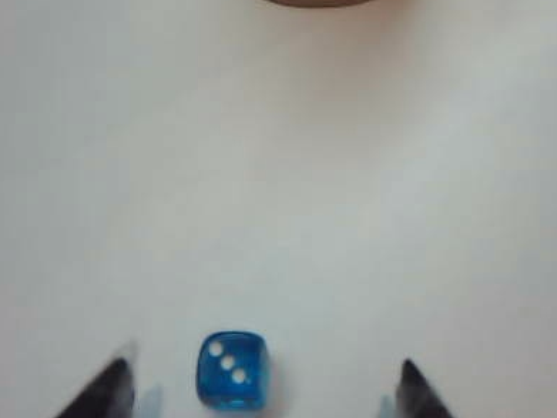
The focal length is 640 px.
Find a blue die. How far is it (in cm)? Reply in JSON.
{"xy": [231, 380], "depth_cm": 11.6}
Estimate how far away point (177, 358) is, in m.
0.130
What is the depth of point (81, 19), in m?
0.192
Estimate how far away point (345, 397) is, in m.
0.123
